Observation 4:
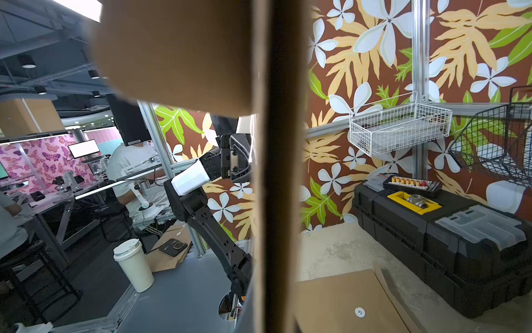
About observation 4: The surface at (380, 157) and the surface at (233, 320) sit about 78.8 cm from each other.
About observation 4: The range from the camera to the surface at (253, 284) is 7.4 cm.
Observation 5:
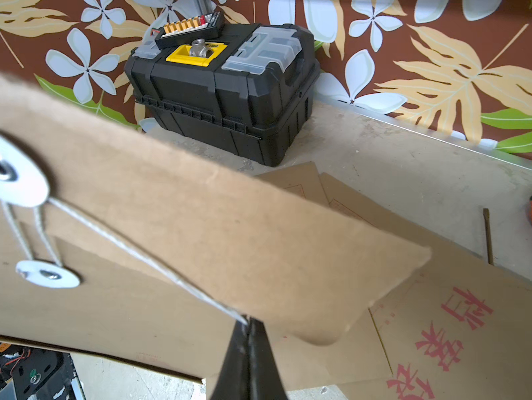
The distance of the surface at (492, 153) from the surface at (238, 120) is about 46.2 cm.
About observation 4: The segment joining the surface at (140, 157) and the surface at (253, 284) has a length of 146.7 cm.
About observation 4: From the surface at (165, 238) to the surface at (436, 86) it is 138.2 cm.
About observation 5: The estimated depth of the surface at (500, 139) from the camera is 44.2 cm.
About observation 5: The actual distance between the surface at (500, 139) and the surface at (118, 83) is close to 84.9 cm.
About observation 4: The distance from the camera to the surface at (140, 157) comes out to 127.0 cm.
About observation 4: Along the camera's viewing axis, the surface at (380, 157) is 80.2 cm out.
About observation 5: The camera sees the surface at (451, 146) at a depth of 45.1 cm.
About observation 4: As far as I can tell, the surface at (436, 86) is 65.8 cm from the camera.
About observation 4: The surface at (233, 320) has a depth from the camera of 55.6 cm.
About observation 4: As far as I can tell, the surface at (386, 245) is 64.4 cm from the camera.
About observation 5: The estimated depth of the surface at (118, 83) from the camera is 56.8 cm.
